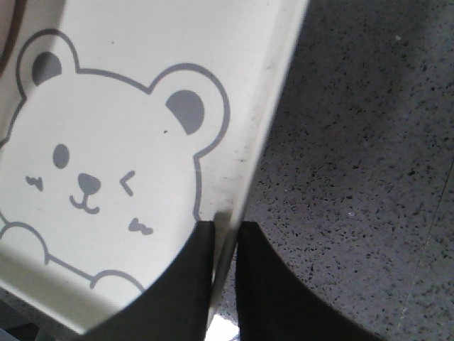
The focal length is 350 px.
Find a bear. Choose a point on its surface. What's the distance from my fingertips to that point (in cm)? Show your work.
Where the fingertips would meet: at (229, 244), depth: about 12.0 cm
Bear: at (103, 149), depth: about 13.7 cm
Forward = object depth - fingertip depth = 13.7 - 12.0 = 1.7 cm
Right of the fingertips: about -5.0 cm
Down from the fingertips: about -3.3 cm
Distance = sqrt(forward^2 + right^2 + down^2) = sqrt(1.7^2 + (-5.0)^2 + (-3.3)^2) = 6.2 cm
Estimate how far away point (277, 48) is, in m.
0.117
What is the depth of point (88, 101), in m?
0.139
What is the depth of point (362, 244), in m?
0.229
